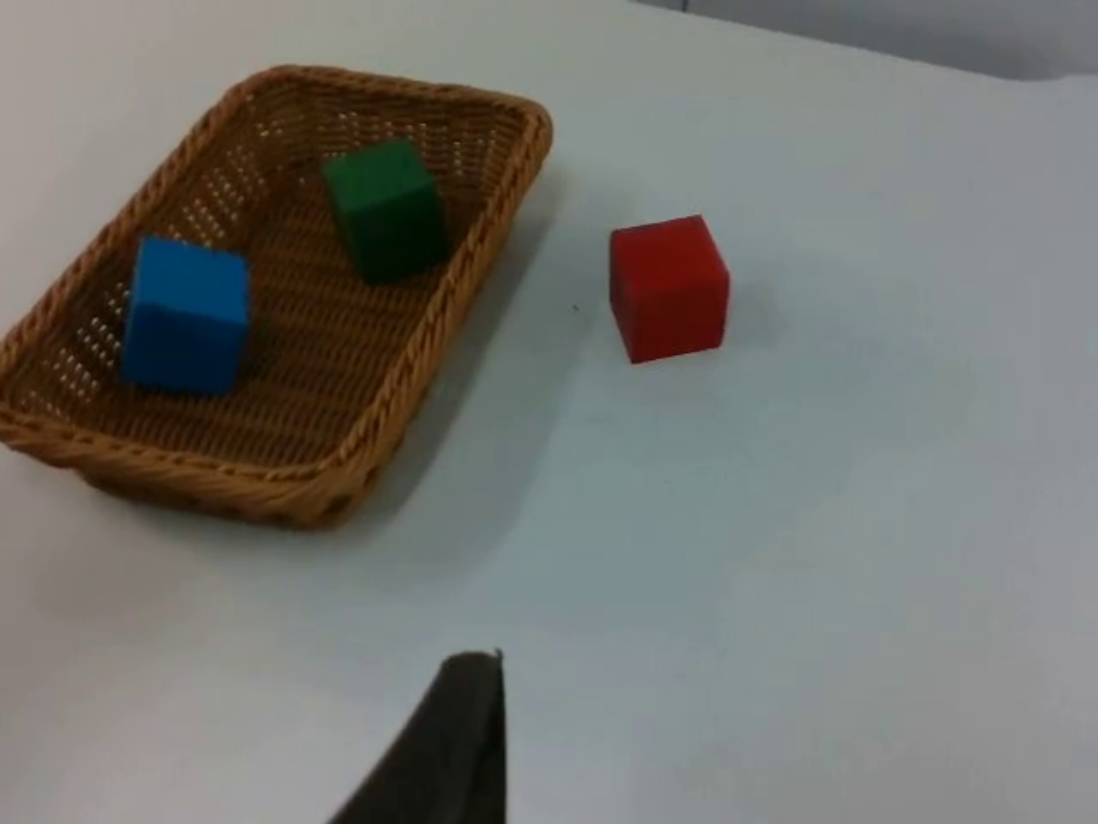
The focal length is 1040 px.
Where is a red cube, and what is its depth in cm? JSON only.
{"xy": [669, 287], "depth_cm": 50.5}
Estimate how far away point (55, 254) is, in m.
0.624
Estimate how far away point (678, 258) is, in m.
0.516
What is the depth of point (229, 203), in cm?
59.9
